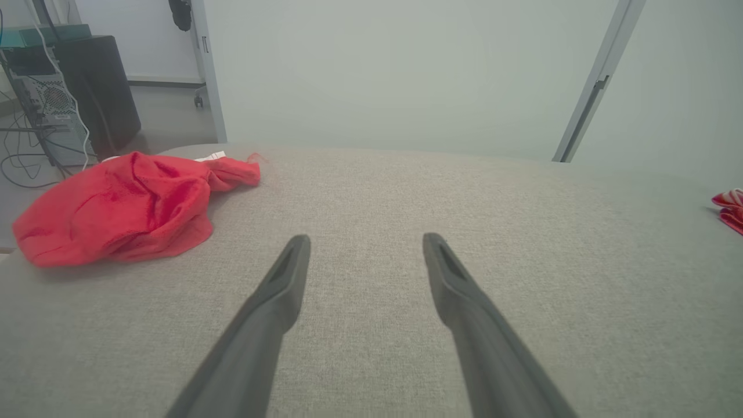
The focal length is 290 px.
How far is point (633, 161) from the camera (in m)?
0.86
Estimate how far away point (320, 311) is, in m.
0.22
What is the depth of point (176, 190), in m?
0.24
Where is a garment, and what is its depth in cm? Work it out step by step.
Location: (122, 213)
Edge pixels: (133, 153), (140, 259)
Apparent size = sqrt((140 - 133)^2 + (259 - 153)^2) = 106 px
Actual size: about 9.0 cm
Distance from the camera = focal length * actual size / apparent size = 290 * 9.0 / 106 = 24.6 cm
